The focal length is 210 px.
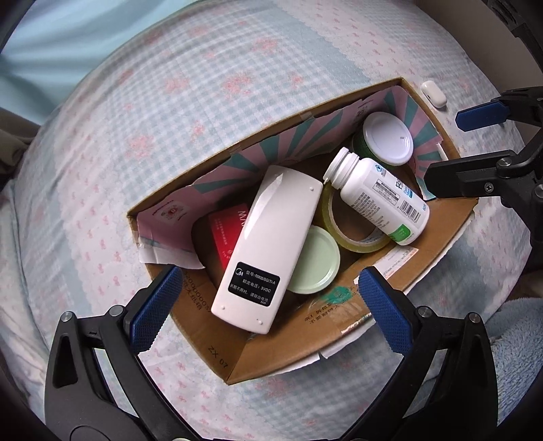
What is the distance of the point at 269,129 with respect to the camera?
0.532 feet

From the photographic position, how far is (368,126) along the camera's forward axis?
20.4 centimetres

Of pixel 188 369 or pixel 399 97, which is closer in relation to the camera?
pixel 399 97

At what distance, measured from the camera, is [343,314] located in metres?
0.15

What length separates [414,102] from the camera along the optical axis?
17.3cm

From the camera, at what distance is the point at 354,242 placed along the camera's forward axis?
0.21m

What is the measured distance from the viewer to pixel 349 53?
28.6 centimetres

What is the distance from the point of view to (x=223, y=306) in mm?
171

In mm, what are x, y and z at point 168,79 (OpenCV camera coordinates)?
(-184, -231, 284)

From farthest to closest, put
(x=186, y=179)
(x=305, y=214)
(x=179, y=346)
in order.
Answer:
1. (x=179, y=346)
2. (x=305, y=214)
3. (x=186, y=179)

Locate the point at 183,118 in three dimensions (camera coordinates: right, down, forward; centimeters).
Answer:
(-13.1, -13.5, 27.0)

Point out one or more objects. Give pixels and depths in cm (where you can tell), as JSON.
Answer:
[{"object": "white pill bottle", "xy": [379, 199], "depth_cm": 16.4}, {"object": "white-lidded jar", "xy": [387, 136], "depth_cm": 20.4}, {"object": "pale green lid", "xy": [315, 261], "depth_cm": 20.1}, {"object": "white remote", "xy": [267, 248], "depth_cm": 18.2}, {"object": "small white earbud case", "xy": [434, 93]}, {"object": "red box", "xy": [227, 234], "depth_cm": 20.4}]

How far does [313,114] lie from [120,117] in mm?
339

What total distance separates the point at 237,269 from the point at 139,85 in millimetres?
381

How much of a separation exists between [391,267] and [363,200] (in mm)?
70

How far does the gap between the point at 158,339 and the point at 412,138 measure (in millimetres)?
441

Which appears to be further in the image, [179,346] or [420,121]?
[179,346]

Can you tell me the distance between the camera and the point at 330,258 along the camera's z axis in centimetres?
20.2
